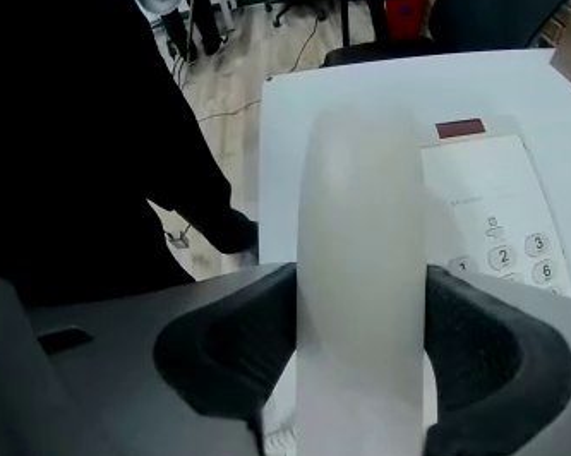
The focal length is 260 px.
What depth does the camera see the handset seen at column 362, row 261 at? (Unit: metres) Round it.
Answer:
Around 0.09 metres.
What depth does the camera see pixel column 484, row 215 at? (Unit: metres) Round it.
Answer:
Around 0.14 metres.
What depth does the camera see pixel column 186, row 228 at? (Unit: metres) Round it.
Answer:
Around 1.21 metres.
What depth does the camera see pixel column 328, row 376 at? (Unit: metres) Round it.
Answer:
Around 0.10 metres.
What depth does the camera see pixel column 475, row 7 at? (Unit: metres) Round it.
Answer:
Around 0.45 metres.
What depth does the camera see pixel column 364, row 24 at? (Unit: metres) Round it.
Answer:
Around 1.62 metres.
